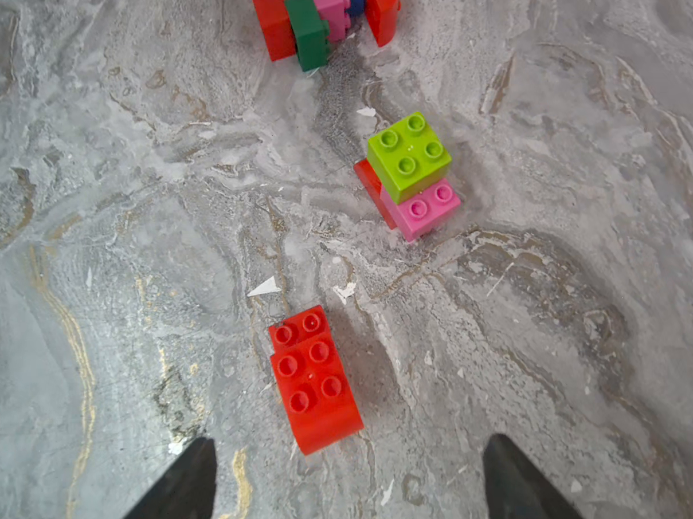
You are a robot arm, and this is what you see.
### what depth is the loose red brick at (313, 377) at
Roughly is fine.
7 in.

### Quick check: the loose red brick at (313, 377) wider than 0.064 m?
No.

